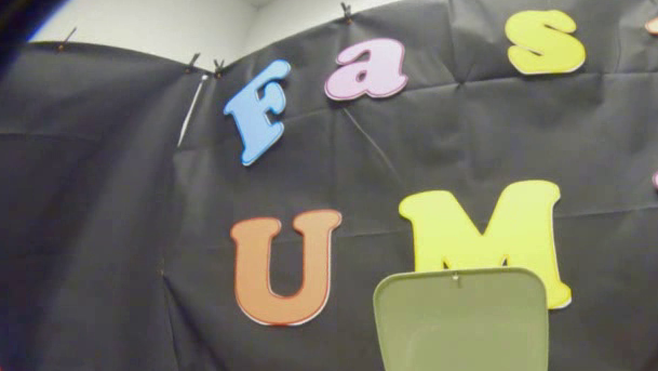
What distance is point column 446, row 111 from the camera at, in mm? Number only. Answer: 790
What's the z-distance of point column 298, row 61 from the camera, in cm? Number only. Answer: 110.0
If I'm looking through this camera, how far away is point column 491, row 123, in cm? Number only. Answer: 72.2
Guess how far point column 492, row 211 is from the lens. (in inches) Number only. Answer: 26.0
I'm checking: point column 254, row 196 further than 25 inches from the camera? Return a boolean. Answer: True
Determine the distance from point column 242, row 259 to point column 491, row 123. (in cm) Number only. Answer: 72.2
